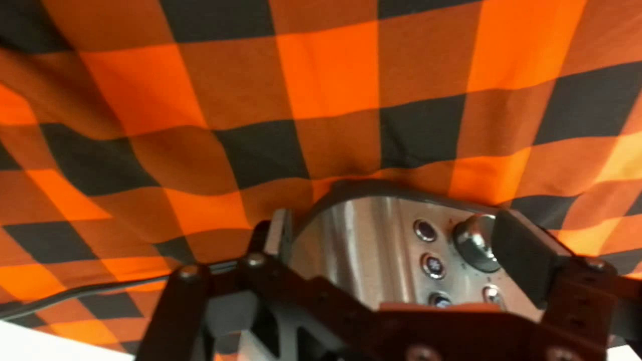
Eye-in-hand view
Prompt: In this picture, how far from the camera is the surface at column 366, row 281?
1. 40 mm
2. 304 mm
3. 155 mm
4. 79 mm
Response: 3

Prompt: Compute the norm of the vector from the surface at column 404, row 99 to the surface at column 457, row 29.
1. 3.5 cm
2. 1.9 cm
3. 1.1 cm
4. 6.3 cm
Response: 1

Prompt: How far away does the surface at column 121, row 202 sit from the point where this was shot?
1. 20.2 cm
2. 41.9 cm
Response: 1

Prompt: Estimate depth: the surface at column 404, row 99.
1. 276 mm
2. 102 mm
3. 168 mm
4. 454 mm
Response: 3

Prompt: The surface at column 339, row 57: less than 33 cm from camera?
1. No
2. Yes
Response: 2

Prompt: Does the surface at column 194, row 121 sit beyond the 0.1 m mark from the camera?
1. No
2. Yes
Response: 2

